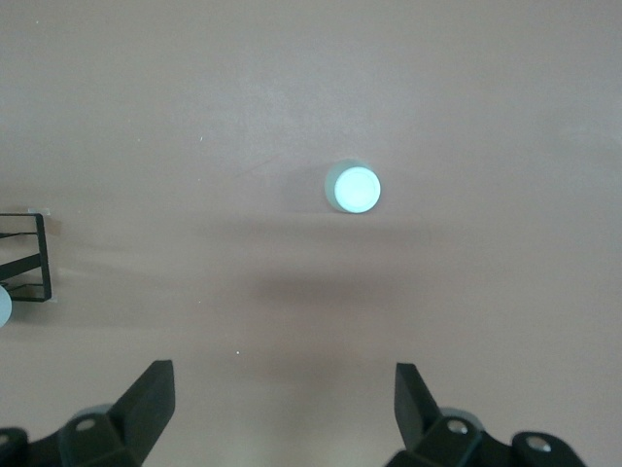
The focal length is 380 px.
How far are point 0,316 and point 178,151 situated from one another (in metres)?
0.321

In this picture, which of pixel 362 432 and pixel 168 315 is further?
pixel 362 432

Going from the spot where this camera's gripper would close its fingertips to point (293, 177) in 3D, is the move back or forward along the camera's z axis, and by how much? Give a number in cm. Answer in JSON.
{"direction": "forward", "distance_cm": 37.8}

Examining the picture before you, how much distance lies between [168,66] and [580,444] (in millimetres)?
883

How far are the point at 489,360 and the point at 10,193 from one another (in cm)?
77.0

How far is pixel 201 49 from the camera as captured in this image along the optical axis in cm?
50.7

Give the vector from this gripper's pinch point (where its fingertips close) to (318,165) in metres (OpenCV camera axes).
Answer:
(0.018, -0.159, 0.376)

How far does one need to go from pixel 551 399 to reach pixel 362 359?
12.84 inches

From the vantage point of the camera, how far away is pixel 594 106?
1.739 feet

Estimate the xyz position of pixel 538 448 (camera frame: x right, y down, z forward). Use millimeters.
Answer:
(57, 54, 94)

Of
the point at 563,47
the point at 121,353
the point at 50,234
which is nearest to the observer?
the point at 563,47

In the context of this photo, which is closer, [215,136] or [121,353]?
[215,136]

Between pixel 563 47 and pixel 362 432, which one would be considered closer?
pixel 563 47

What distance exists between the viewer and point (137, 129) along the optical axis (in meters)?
0.525

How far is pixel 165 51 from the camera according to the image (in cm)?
50.6

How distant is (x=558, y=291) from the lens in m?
0.582

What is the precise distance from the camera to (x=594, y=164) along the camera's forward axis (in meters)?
0.546

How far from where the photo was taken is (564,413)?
62.1 centimetres

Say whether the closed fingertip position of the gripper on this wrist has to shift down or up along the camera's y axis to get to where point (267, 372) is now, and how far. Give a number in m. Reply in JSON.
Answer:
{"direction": "down", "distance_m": 0.159}

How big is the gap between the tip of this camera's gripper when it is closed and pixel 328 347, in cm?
44.6

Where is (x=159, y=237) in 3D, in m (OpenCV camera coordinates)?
(-0.227, 0.004, 0.554)

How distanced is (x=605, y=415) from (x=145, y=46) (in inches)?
36.04

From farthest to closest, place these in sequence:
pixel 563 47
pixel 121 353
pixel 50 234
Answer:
pixel 121 353
pixel 50 234
pixel 563 47

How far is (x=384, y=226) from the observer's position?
0.558 m

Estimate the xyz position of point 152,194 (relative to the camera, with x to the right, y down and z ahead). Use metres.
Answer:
(-0.233, -0.059, 0.542)

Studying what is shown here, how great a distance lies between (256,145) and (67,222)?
30.1 cm

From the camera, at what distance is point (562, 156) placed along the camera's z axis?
54.3 centimetres
